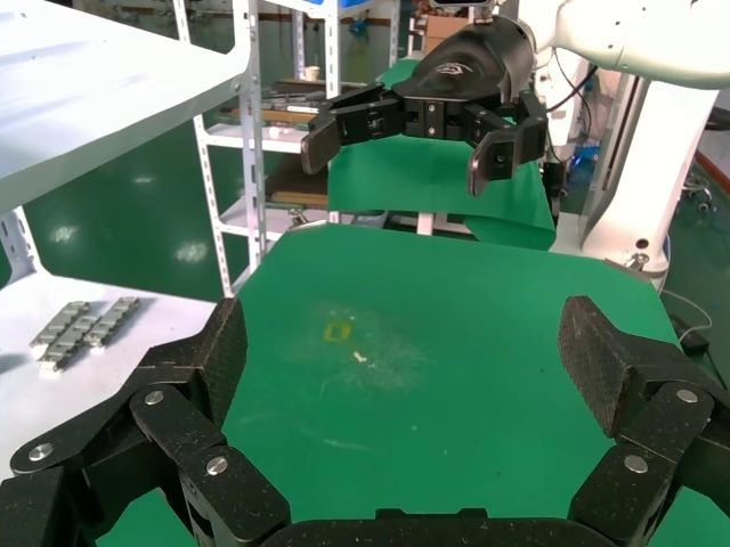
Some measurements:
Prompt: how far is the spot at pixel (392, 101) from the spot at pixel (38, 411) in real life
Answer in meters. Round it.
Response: Around 0.61 meters.

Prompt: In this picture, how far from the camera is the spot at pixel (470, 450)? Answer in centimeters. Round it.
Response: Its depth is about 49 centimeters.

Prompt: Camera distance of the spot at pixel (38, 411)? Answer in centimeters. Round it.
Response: 64 centimeters, roughly.

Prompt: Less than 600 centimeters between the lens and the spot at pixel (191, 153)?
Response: Yes.

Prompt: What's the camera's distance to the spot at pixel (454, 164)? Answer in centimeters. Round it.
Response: I'd say 138 centimeters.

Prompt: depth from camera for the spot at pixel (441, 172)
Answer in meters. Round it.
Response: Depth: 1.39 meters.

